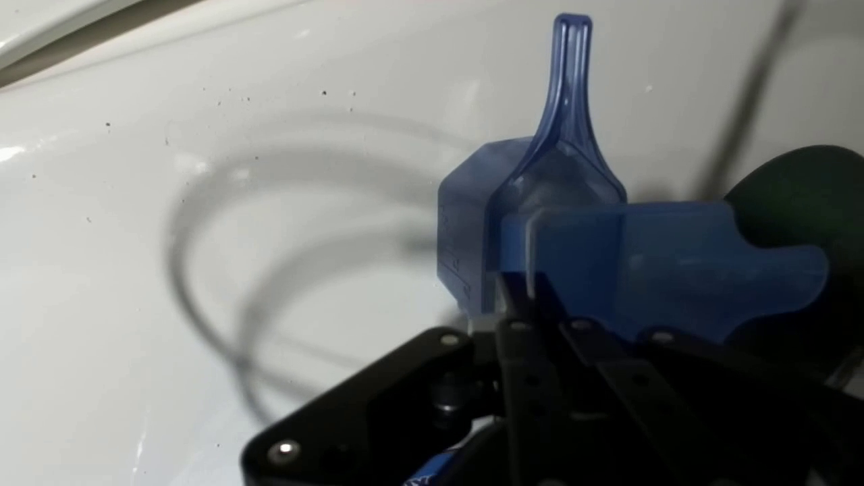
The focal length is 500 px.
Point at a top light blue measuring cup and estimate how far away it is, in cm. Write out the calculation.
Position in the image: (674, 269)
Endpoints: (524, 272), (827, 272)
Size in the image = 827 − 524 = 303 px
Actual size ≈ 9.5 cm
Distance from the camera = focal length × actual size ÷ size in the image = 500 × 9.5 ÷ 303 = 15.7 cm
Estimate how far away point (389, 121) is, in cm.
22.6
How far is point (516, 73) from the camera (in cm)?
24.4
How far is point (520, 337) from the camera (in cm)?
12.3
